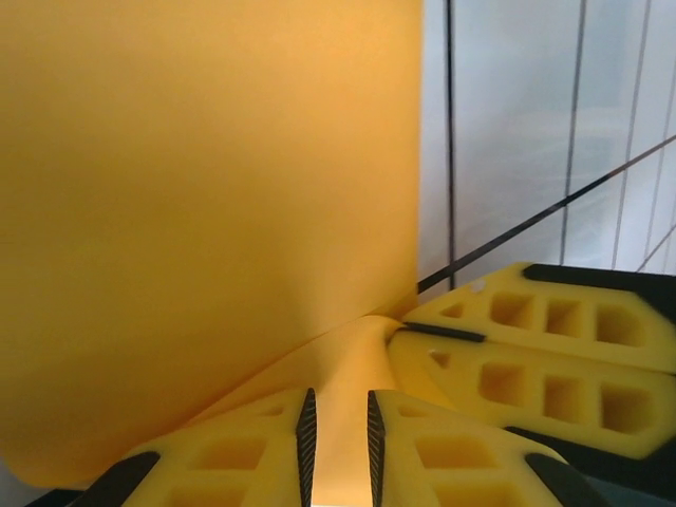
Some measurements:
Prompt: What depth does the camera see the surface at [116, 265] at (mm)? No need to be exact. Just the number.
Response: 66

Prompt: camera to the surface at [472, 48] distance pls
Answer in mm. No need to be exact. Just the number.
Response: 122

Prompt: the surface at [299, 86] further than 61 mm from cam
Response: Yep

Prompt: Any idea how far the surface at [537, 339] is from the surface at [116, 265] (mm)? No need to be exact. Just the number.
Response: 92

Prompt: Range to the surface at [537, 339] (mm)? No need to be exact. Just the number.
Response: 100

